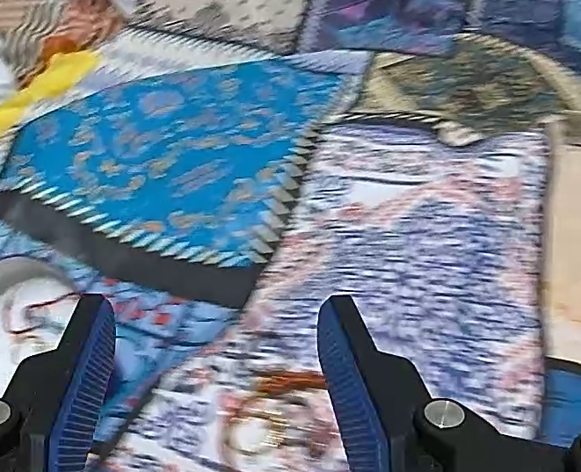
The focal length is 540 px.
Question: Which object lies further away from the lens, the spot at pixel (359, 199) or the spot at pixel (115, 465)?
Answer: The spot at pixel (359, 199).

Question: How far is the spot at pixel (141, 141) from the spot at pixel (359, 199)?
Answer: 17 cm.

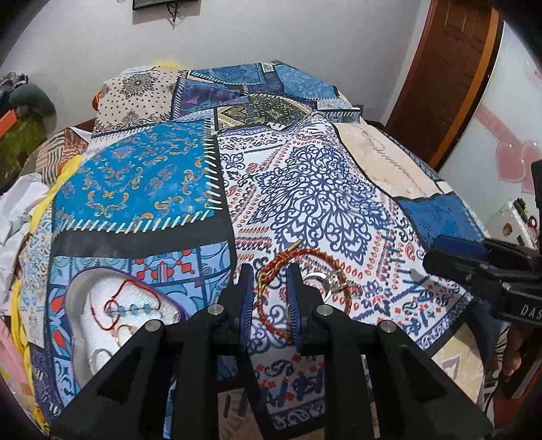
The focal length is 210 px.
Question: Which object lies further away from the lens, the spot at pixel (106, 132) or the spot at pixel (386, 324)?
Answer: The spot at pixel (106, 132).

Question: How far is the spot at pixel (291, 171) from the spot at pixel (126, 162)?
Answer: 21 cm.

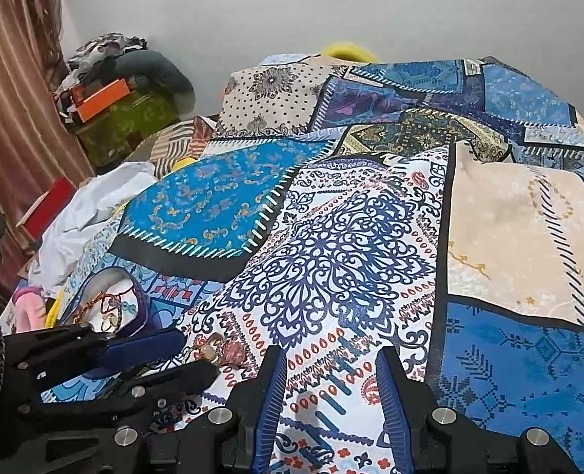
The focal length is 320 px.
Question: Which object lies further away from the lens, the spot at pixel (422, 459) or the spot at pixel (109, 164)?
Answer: The spot at pixel (109, 164).

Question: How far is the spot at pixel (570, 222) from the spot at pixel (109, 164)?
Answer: 194 cm.

